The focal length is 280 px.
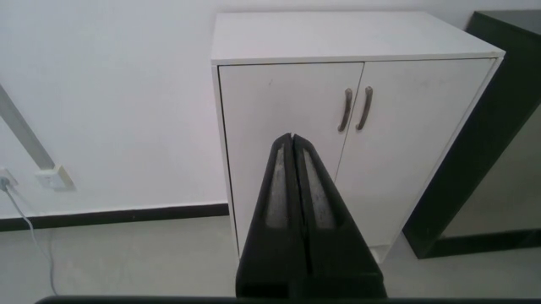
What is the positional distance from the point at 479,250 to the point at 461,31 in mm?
887

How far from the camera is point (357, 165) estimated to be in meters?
0.635

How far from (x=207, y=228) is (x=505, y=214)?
3.350 feet

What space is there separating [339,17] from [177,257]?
3.002 feet

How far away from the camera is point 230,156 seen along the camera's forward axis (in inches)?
21.89

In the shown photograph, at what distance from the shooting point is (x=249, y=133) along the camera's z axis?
525mm

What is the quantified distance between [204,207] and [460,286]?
0.964 meters

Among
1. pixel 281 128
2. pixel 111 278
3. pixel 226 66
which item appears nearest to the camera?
pixel 226 66

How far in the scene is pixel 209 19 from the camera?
64.5 cm

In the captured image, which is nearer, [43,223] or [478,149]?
[478,149]

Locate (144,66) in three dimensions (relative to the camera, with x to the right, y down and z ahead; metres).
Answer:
(-0.314, -0.222, 0.698)

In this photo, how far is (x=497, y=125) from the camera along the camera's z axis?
653 mm

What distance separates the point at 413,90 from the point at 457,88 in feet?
0.296

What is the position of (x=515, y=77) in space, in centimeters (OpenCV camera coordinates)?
(54.1, -17.0, 61.1)

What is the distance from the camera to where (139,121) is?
2.619 ft

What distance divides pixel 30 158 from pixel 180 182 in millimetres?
443

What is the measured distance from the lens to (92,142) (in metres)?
0.825

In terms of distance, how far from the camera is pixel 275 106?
19.50 inches

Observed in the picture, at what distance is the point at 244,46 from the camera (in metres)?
0.462

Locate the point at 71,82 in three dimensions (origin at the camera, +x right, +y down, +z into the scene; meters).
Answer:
(-0.504, -0.183, 0.703)

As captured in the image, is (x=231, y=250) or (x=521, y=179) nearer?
(x=521, y=179)

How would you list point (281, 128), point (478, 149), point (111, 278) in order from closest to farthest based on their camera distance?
point (281, 128)
point (478, 149)
point (111, 278)
